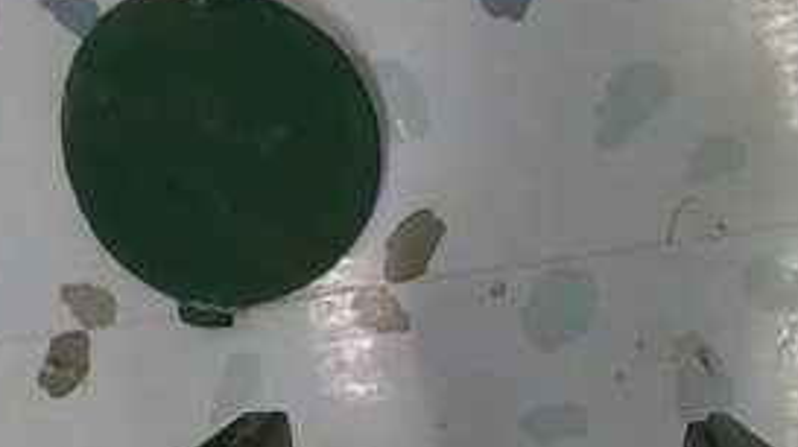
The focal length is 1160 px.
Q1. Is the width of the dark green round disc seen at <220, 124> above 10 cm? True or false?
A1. False.

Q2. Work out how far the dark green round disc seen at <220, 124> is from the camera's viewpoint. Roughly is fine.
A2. Its depth is about 18 cm.

